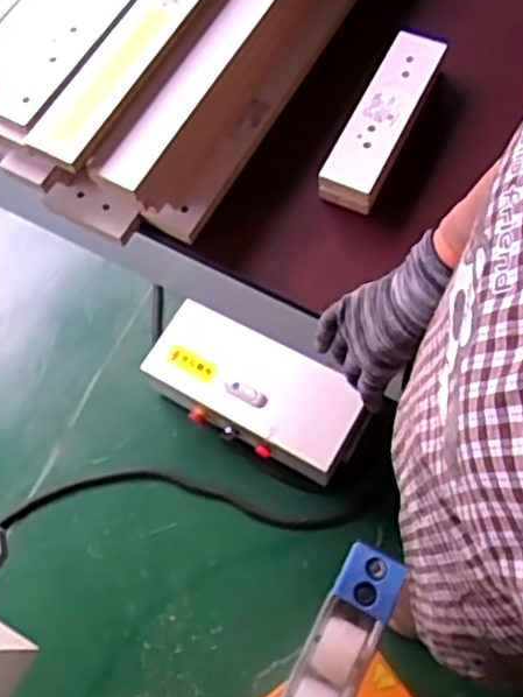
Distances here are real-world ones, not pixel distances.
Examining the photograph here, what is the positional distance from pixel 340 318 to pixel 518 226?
0.34 m

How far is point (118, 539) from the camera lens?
1.44 metres

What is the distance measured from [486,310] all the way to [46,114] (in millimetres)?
483

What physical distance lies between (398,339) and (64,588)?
97.6 centimetres

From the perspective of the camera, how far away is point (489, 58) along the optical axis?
815 mm

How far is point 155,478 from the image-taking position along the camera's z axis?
149.8 cm

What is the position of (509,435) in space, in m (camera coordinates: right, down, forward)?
(0.105, 0.037, 0.324)

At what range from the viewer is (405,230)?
0.76 meters

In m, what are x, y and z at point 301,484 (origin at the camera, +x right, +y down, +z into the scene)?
(0.074, 0.250, 1.426)

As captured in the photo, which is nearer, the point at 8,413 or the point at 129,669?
the point at 129,669

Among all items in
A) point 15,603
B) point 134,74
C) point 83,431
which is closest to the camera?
point 134,74

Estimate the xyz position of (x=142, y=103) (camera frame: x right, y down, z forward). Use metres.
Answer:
(-0.113, -0.232, 0.708)

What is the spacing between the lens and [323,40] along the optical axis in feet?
2.74

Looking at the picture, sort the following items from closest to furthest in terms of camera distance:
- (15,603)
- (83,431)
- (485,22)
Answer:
(485,22), (15,603), (83,431)

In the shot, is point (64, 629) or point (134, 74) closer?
point (134, 74)

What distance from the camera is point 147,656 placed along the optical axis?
1.39 meters

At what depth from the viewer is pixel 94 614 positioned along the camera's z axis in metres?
1.38

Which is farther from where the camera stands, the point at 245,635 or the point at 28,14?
the point at 245,635

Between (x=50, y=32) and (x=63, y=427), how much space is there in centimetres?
99.5

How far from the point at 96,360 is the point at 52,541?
39.2 centimetres

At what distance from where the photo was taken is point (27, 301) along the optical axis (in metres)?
1.68

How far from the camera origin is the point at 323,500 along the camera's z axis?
1416 mm

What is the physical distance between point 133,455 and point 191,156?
2.961 ft
